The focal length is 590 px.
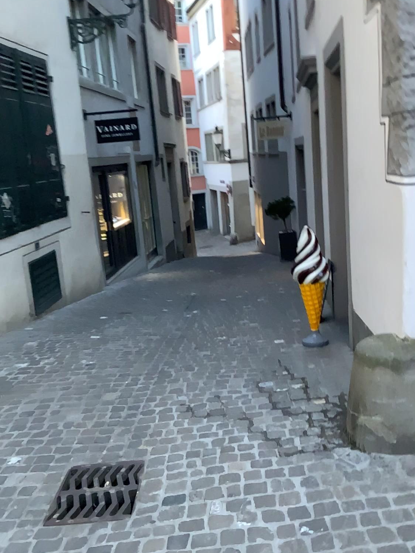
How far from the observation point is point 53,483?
2.78 m

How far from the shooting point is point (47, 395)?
3.92 metres

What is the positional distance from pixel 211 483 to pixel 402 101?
1.86 meters

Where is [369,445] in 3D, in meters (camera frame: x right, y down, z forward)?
(0.72, 0.76, 2.63)

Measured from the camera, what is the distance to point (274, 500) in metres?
2.34

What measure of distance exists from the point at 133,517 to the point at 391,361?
127 cm

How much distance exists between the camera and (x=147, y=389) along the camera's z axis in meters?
3.84

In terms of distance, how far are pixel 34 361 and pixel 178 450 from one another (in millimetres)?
2144

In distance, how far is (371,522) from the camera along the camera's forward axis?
2099mm

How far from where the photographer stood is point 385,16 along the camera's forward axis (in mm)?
2593

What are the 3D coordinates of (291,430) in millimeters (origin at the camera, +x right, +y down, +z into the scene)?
(421, 775, 2955)

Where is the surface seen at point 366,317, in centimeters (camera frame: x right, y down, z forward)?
(100, 26, 369)

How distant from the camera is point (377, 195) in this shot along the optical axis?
3.13 metres

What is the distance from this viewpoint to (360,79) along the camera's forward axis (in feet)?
10.1

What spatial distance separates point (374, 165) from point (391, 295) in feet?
2.61

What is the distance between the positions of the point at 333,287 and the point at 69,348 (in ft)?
7.35

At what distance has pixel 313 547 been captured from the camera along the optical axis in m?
2.02
